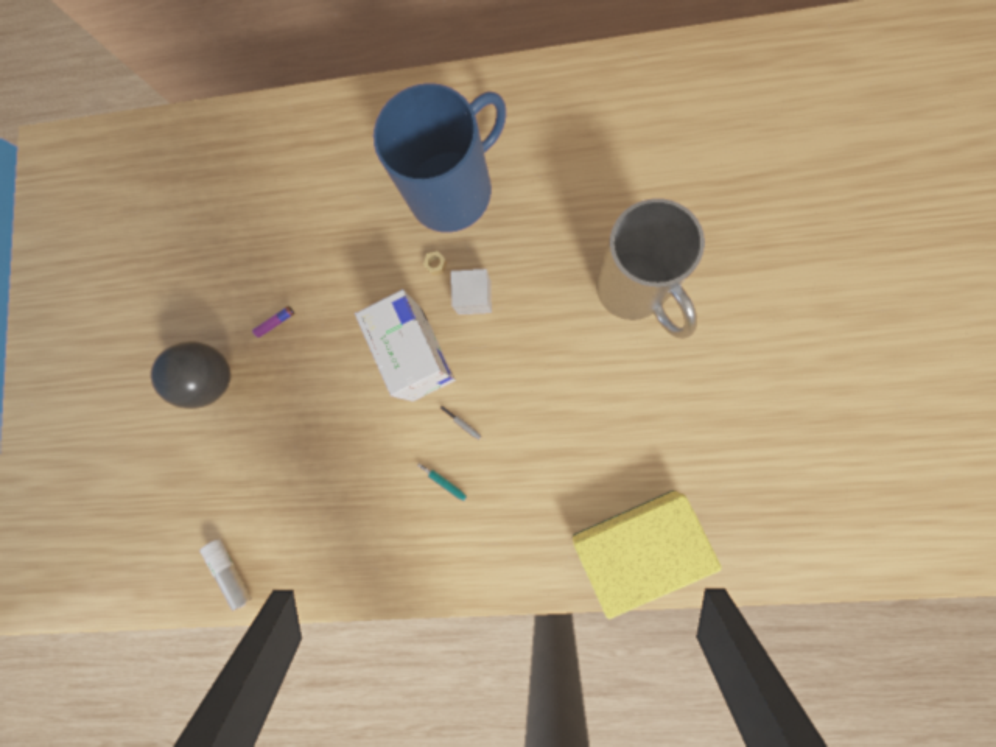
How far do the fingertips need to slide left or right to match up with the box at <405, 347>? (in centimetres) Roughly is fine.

8 to the left

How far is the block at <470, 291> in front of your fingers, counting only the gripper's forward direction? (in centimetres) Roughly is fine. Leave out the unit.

34

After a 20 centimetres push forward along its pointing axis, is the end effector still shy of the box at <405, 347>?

yes

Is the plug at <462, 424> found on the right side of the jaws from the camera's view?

no

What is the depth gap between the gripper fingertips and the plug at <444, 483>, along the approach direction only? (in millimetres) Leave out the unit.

285

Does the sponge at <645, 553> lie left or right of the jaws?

right

